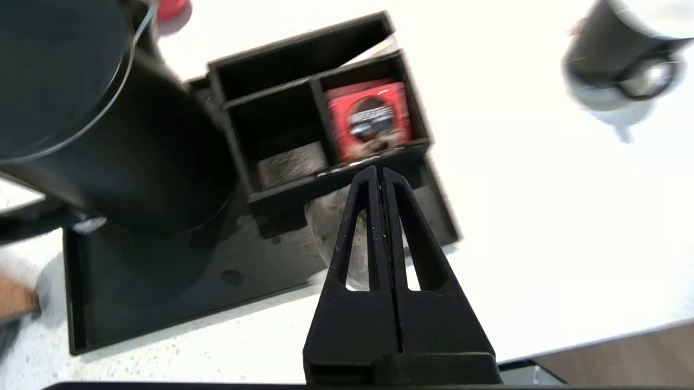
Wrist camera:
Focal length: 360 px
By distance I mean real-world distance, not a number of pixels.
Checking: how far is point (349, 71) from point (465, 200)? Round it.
7 inches
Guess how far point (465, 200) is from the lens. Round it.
14 inches
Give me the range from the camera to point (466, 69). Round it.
16 inches
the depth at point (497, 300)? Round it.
13 inches
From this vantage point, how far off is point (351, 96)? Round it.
13 inches
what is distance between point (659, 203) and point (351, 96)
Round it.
13 inches
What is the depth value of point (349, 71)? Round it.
12 inches
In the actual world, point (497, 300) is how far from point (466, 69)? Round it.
10 inches
